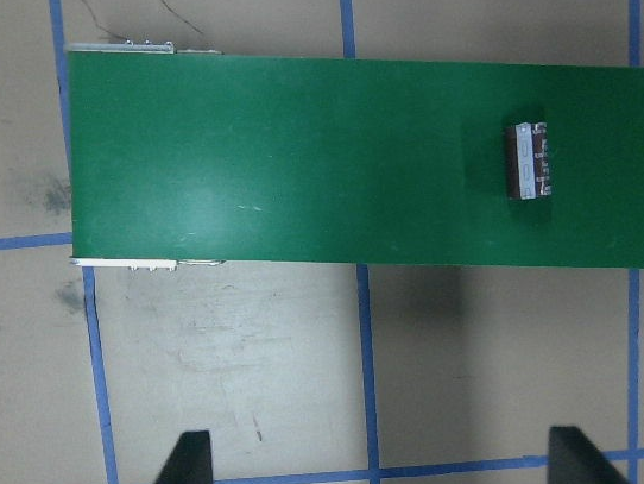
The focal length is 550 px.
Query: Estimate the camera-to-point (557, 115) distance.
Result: 40.9 cm.
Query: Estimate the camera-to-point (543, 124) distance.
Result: 38.7 cm.
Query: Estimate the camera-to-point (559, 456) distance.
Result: 13.8 cm.
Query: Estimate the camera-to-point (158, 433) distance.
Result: 50.7 cm.
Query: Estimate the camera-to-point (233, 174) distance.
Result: 41.0 cm.
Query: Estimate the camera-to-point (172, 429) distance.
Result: 50.6 cm.
